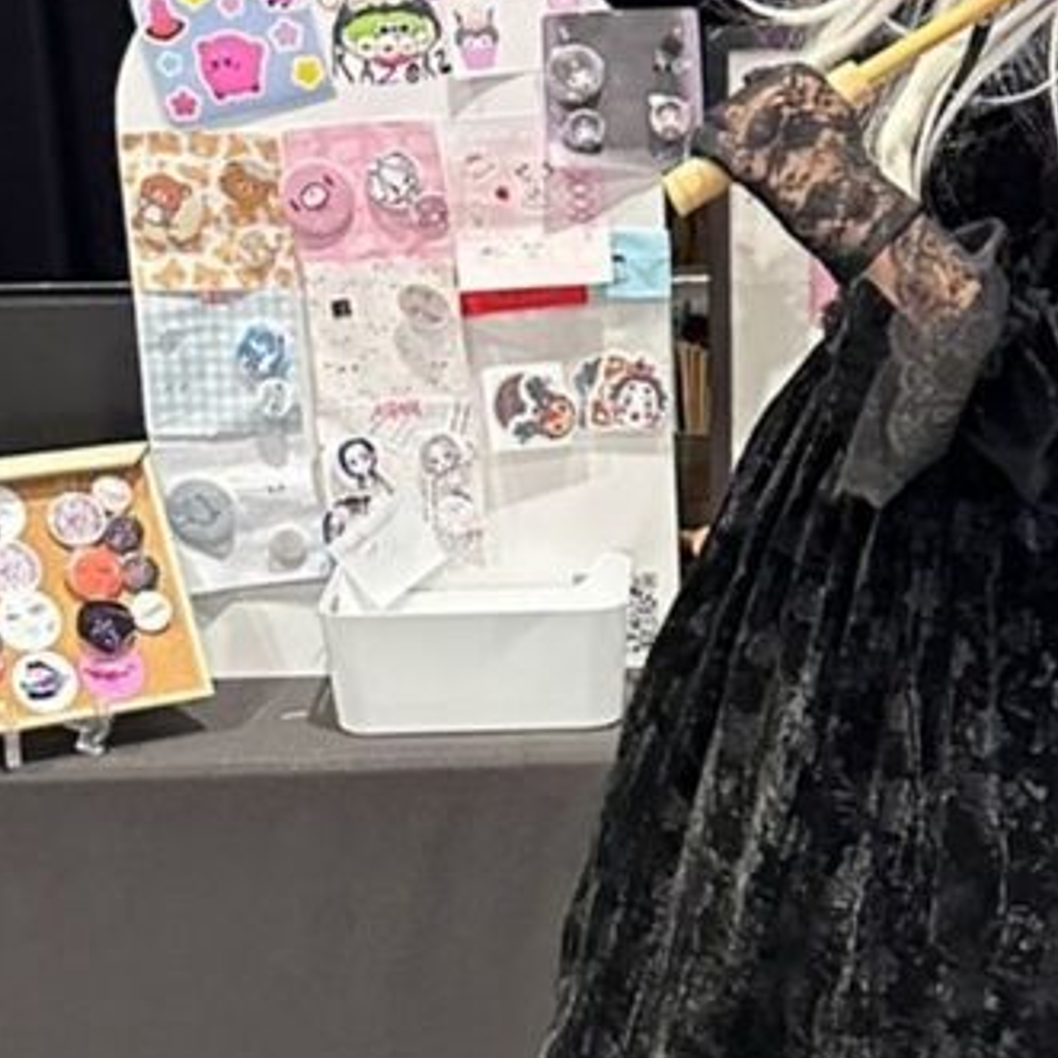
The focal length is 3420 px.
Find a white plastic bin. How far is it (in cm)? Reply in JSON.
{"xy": [484, 653], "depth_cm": 266.4}
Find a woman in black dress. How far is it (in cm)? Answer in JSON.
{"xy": [1027, 682], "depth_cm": 204.2}
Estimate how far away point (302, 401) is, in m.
2.794
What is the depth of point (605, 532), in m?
2.821
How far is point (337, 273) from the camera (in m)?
2.772
